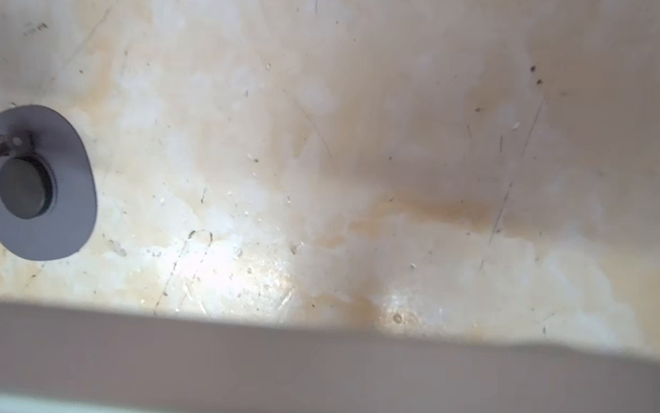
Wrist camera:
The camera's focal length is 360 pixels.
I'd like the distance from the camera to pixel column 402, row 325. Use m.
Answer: around 0.177 metres
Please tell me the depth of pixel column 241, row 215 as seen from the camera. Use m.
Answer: around 0.175 metres
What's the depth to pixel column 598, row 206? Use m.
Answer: around 0.159 metres
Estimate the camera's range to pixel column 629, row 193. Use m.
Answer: around 0.156 metres
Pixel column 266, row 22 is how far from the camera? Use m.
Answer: around 0.154 metres
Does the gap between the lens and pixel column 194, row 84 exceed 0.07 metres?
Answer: yep
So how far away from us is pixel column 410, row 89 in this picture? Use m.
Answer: around 0.155 metres
